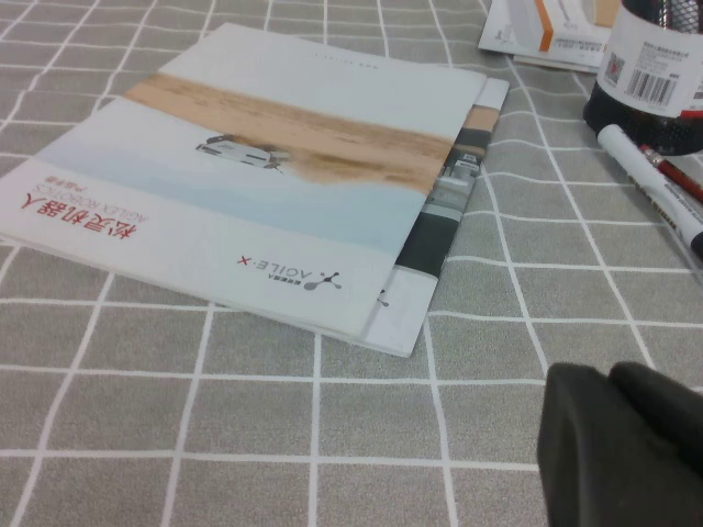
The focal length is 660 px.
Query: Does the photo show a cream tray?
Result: No.
Query: Point to a glossy brochure, then give the depth in centimeters.
Result: <254, 177>, 37.4 cm
Query: Is the spot at pixel <197, 429> out past 10 cm from the camera?
Result: Yes.
